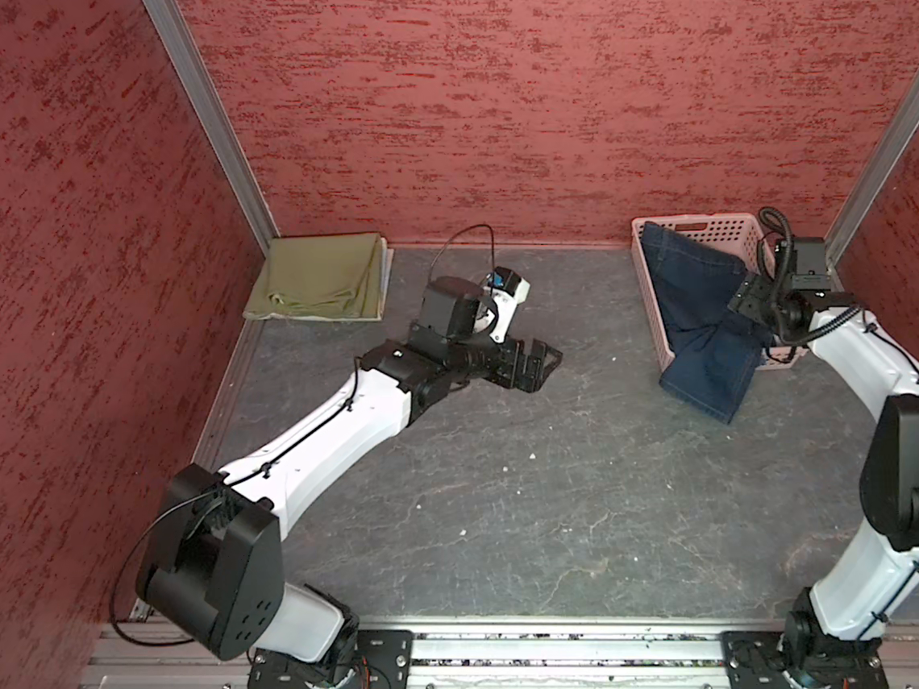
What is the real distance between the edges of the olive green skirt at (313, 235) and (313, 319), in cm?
20.5
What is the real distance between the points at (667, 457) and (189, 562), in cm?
69.7
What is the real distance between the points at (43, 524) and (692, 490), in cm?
85.1
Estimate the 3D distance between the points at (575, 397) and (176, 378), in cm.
65.1
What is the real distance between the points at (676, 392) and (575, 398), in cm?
17.3
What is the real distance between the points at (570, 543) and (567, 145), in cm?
67.3
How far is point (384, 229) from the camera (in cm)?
123.8
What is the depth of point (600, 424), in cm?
98.3
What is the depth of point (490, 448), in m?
0.95
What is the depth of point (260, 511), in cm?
43.3
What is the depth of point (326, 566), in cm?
83.4
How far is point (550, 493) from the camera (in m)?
0.90
